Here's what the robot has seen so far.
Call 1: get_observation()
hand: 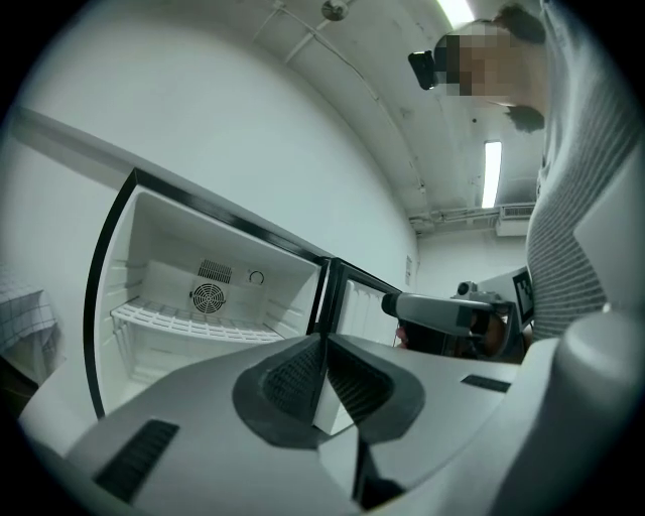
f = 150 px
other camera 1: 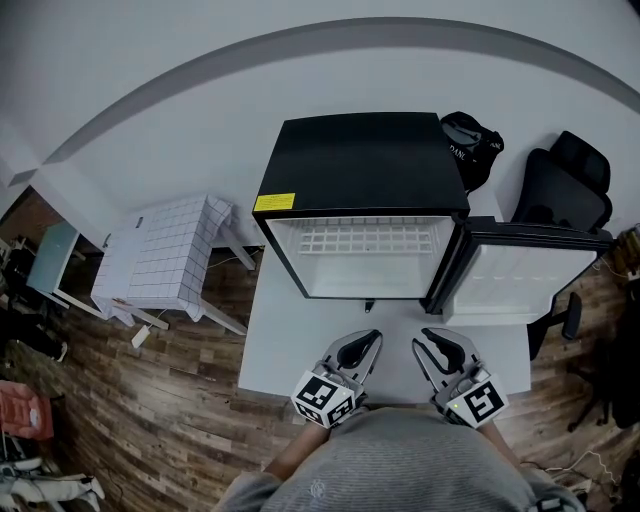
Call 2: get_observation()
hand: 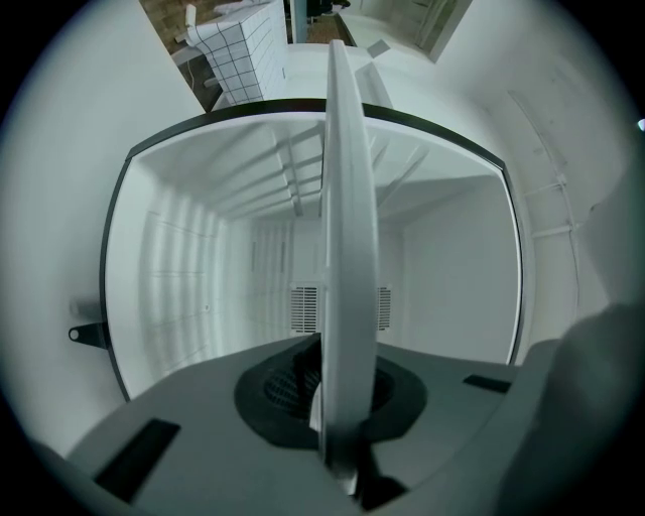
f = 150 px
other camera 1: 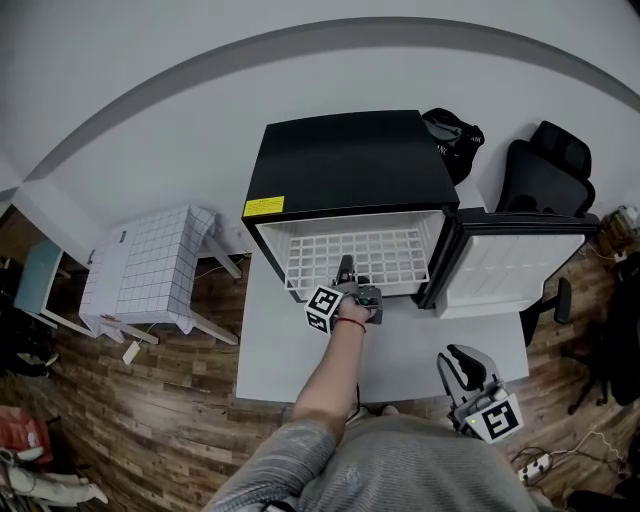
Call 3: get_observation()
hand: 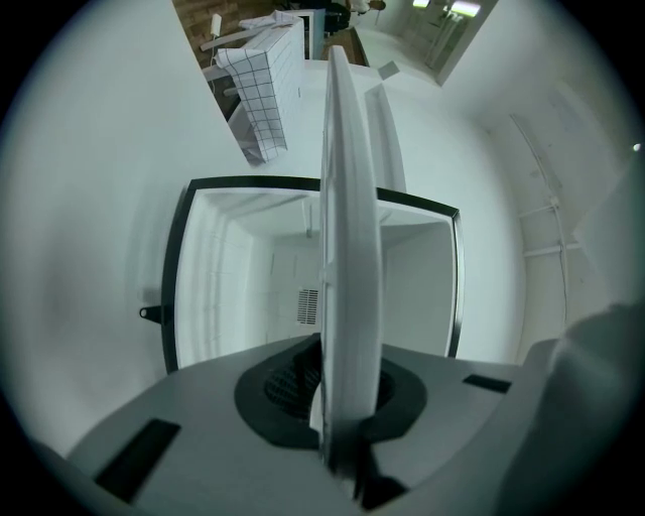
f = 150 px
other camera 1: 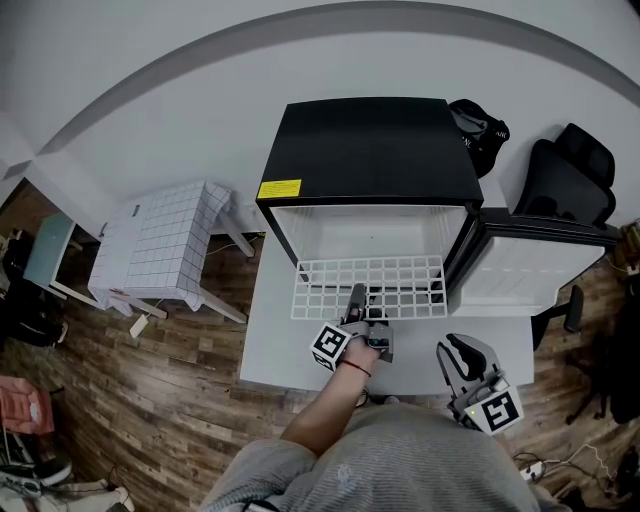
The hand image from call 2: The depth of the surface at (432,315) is 21 cm.
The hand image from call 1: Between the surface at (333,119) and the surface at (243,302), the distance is 191 cm.
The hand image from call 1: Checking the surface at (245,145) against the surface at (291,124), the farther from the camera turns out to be the surface at (291,124).
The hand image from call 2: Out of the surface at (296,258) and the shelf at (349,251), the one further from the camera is the surface at (296,258).
